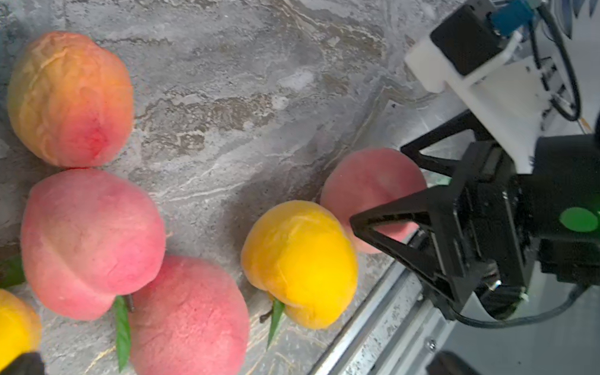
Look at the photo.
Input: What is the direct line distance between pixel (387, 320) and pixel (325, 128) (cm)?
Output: 17cm
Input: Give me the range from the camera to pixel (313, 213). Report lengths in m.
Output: 0.28m
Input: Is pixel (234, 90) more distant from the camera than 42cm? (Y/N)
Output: N
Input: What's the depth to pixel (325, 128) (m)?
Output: 0.37m
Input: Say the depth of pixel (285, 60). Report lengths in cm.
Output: 35cm
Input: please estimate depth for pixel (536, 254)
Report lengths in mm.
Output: 282mm
